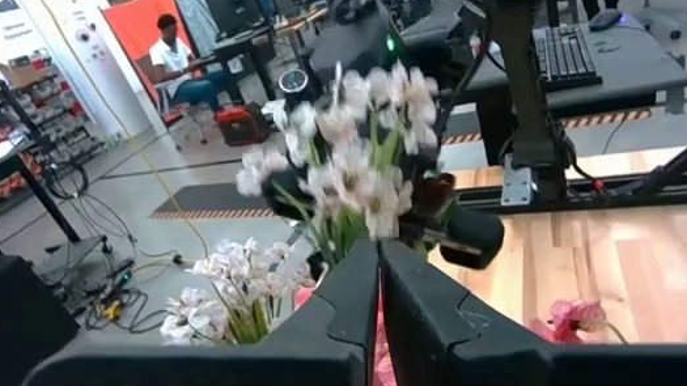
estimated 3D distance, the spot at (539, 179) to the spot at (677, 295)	0.271 meters
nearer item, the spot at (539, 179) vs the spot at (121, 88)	the spot at (539, 179)
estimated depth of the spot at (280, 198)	0.252 meters
